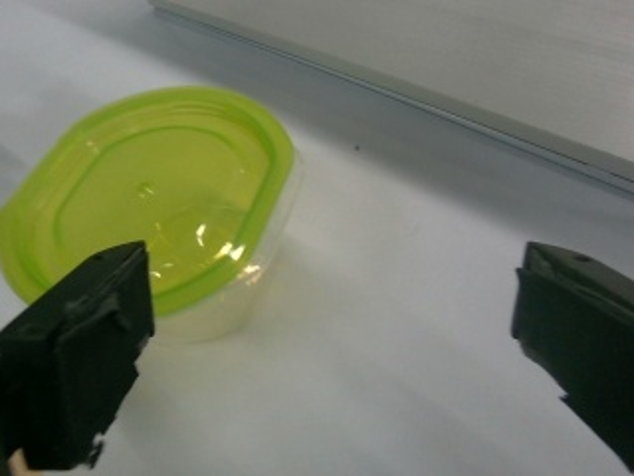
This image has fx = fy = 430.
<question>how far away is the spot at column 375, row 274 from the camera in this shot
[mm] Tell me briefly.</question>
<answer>Along the camera's viewing axis, the spot at column 375, row 274 is 188 mm out.</answer>
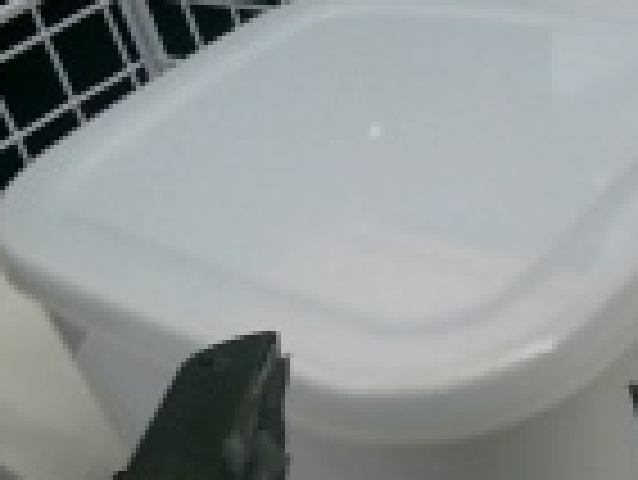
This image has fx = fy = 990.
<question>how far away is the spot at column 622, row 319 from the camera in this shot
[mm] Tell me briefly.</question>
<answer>Along the camera's viewing axis, the spot at column 622, row 319 is 134 mm out.</answer>
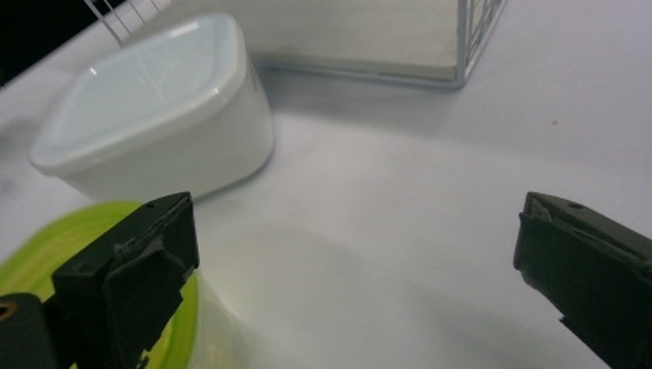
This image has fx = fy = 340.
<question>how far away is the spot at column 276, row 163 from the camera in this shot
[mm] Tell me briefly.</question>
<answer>Along the camera's viewing axis, the spot at column 276, row 163 is 211 mm out.</answer>
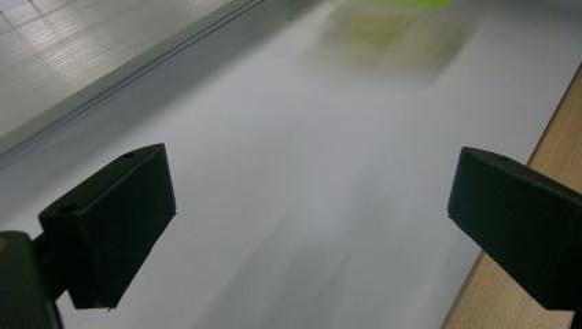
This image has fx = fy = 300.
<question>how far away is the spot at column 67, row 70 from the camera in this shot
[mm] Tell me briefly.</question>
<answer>Along the camera's viewing axis, the spot at column 67, row 70 is 204 mm out.</answer>
